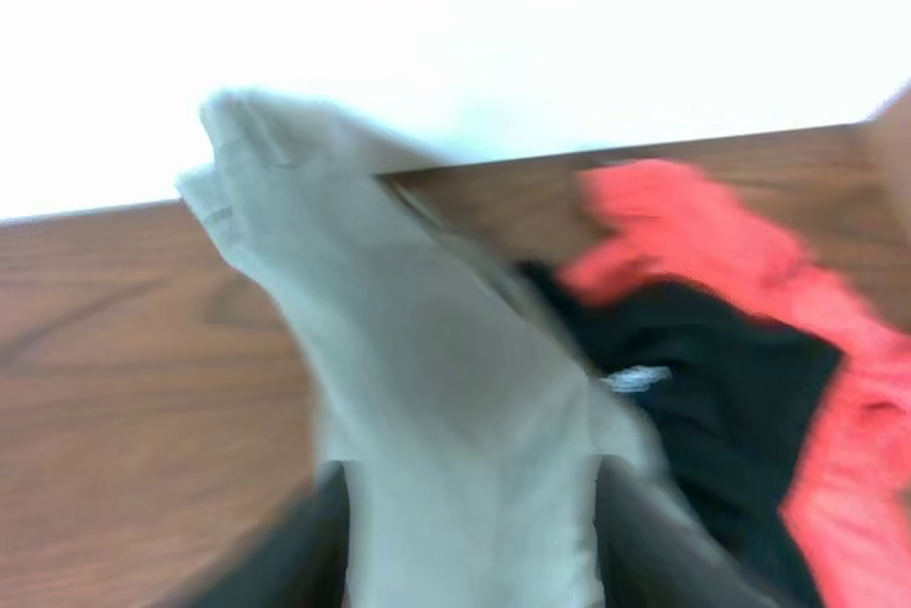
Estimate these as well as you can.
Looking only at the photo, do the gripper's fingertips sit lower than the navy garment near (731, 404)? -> Yes.
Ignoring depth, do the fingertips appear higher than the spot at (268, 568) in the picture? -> Yes.
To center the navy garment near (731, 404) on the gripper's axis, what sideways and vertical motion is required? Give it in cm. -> Move the gripper 16.6 centimeters right and 13.4 centimeters down.
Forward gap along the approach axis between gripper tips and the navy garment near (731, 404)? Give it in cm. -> Close to 22.0 centimeters.
